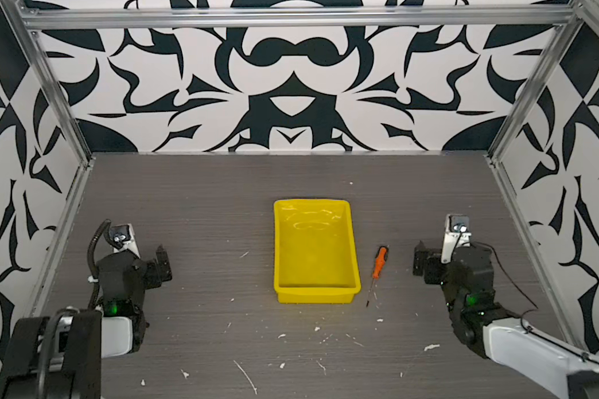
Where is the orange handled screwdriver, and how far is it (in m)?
(381, 256), 1.001 m
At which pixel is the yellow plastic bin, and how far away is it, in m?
(314, 249), 1.045 m
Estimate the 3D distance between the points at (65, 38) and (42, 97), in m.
0.165
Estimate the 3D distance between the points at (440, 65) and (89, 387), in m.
1.005
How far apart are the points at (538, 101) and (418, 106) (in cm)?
29.4
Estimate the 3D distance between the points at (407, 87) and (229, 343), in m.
0.773
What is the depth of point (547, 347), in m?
0.542
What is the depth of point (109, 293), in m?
0.726
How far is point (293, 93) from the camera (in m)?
1.135
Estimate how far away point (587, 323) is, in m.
0.925
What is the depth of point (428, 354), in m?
0.881
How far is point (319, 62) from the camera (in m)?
1.068
